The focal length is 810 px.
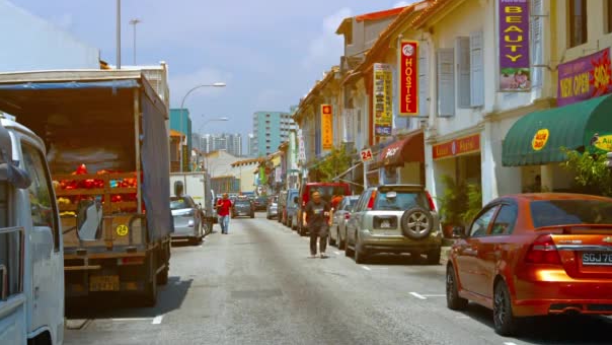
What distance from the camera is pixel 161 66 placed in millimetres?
50074

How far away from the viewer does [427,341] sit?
28.4 ft

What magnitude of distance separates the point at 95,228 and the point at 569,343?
202 inches

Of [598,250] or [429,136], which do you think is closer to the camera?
[598,250]

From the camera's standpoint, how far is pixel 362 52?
163ft

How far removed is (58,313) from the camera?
18.7 feet

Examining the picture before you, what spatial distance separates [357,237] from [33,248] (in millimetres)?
14680

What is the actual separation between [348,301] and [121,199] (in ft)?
11.9

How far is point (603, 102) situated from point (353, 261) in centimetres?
774

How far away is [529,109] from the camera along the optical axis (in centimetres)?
1942

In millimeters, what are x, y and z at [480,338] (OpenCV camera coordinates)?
(1896, 1797, 8818)

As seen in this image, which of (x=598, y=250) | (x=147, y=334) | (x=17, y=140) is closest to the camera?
(x=17, y=140)

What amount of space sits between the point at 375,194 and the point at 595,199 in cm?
995

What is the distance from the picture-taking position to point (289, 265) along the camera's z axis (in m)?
18.7

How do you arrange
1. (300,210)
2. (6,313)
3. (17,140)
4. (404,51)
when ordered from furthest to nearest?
(300,210), (404,51), (17,140), (6,313)

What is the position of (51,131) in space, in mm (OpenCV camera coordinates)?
(-4203, -677, 13419)

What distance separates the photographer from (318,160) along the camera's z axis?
5869 centimetres

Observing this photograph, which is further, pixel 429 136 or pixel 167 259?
pixel 429 136

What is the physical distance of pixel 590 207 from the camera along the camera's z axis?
895 centimetres

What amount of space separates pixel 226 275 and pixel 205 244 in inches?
483

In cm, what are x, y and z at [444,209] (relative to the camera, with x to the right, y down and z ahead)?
(427, 114, 2509)

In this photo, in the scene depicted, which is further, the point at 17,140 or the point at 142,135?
the point at 142,135

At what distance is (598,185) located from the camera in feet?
48.7
